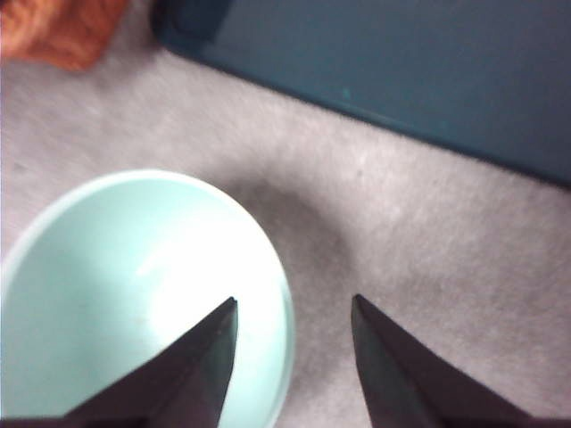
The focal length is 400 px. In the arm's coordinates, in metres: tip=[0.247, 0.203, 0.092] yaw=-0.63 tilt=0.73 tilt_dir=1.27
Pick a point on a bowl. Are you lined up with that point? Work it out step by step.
Bowl: at (139, 251)
Where the gripper would land if it went straight down: (332, 320)
Error right in the image ≈ -0.093 m
Error up in the image ≈ 0.031 m
Image right, in the arm's axes = (cos(yaw), sin(yaw)) = (cos(-0.63), sin(-0.63)) = (0.808, -0.589)
Image up, in the arm's axes = (-sin(yaw), cos(yaw)) = (0.589, 0.808)
Move = error right × image right + error up × image up = -0.093 × (0.808, -0.589) + 0.031 × (0.589, 0.808) = (-0.057, 0.080) m
Target = tip + move = (0.247, 0.203) + (-0.057, 0.080) = (0.190, 0.283) m
Distance to move = √((-0.057)² + 0.080²) = 0.098 m
Lined up (within 0.02 m)? 0.098 ≥ 0.02, so no
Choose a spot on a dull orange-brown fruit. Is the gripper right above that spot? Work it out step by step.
Dull orange-brown fruit: at (64, 33)
Where the gripper would land if it went straight down: (332, 320)
Error right in the image ≈ -0.125 m
Error up in the image ≈ 0.137 m
Image right, in the arm's axes = (cos(yaw), sin(yaw)) = (cos(-0.63), sin(-0.63)) = (0.808, -0.589)
Image up, in the arm's axes = (-sin(yaw), cos(yaw)) = (0.589, 0.808)
Move = error right × image right + error up × image up = -0.125 × (0.808, -0.589) + 0.137 × (0.589, 0.808) = (-0.020, 0.184) m
Target = tip + move = (0.247, 0.203) + (-0.020, 0.184) = (0.227, 0.387) m
Distance to move = √((-0.020)² + 0.184²) = 0.185 m
Lined up (within 0.02 m)? 0.185 ≥ 0.02, so no
